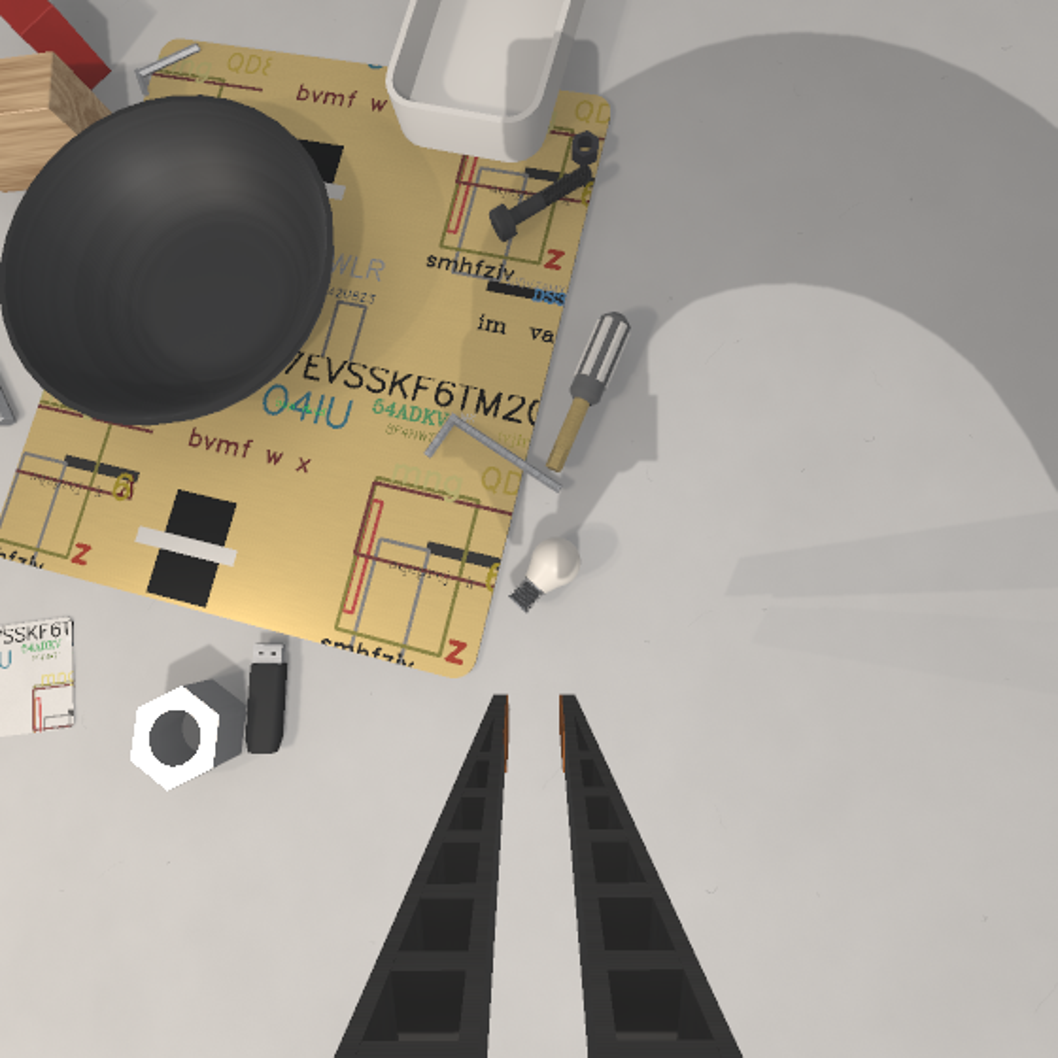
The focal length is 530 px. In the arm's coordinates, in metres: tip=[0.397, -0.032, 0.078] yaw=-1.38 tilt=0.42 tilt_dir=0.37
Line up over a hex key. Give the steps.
Hex key: pixel (492, 446)
Where the gripper would land: (547, 674)
Gap right in the image ≈ -0.024 m
Gap up in the image ≈ 0.106 m
Image right, in the arm's axes = (cos(yaw), sin(yaw)) = (cos(-1.38), sin(-1.38)) = (0.190, -0.982)
Image up, in the arm's axes = (-sin(yaw), cos(yaw)) = (0.982, 0.190)
Move = gap right × image right + gap up × image up = -0.024 × (0.190, -0.982) + 0.106 × (0.982, 0.190) = (0.100, 0.044) m
Target = tip + move = (0.397, -0.032) + (0.100, 0.044) = (0.497, 0.012) m
Distance to move = √(0.100² + 0.044²) = 0.109 m
Already lined up (within 0.02 m)? 0.109 ≥ 0.02, so no
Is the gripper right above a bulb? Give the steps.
Bulb: pixel (546, 571)
Where the gripper would land: (547, 674)
Gap right in the image ≈ 0.002 m
Gap up in the image ≈ 0.046 m
Image right, in the arm's axes = (cos(yaw), sin(yaw)) = (cos(-1.38), sin(-1.38)) = (0.190, -0.982)
Image up, in the arm's axes = (-sin(yaw), cos(yaw)) = (0.982, 0.190)
Move = gap right × image right + gap up × image up = 0.002 × (0.190, -0.982) + 0.046 × (0.982, 0.190) = (0.046, 0.007) m
Target = tip + move = (0.397, -0.032) + (0.046, 0.007) = (0.443, -0.025) m
Distance to move = √(0.046² + 0.007²) = 0.047 m
Lined up (within 0.02 m)? 0.047 ≥ 0.02, so no
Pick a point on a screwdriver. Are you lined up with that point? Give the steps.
Screwdriver: pixel (590, 380)
Where the gripper would land: (547, 674)
Gap right in the image ≈ 0.022 m
Gap up in the image ≈ 0.133 m
Image right, in the arm's axes = (cos(yaw), sin(yaw)) = (cos(-1.38), sin(-1.38)) = (0.190, -0.982)
Image up, in the arm's axes = (-sin(yaw), cos(yaw)) = (0.982, 0.190)
Move = gap right × image right + gap up × image up = 0.022 × (0.190, -0.982) + 0.133 × (0.982, 0.190) = (0.135, 0.004) m
Target = tip + move = (0.397, -0.032) + (0.135, 0.004) = (0.532, -0.028) m
Distance to move = √(0.135² + 0.004²) = 0.135 m
Lined up (within 0.02 m)? 0.135 ≥ 0.02, so no
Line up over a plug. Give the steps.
Plug: pixel (267, 699)
Where the gripper would land: (547, 674)
Gap right in the image ≈ -0.128 m
Gap up in the image ≈ -0.011 m
Image right, in the arm's axes = (cos(yaw), sin(yaw)) = (cos(-1.38), sin(-1.38)) = (0.190, -0.982)
Image up, in the arm's axes = (-sin(yaw), cos(yaw)) = (0.982, 0.190)
Move = gap right × image right + gap up × image up = -0.128 × (0.190, -0.982) + (-0.011) × (0.982, 0.190) = (-0.035, 0.124) m
Target = tip + move = (0.397, -0.032) + (-0.035, 0.124) = (0.362, 0.092) m
Distance to move = √((-0.035)² + 0.124²) = 0.129 m
Already lined up (within 0.02 m)? 0.129 ≥ 0.02, so no
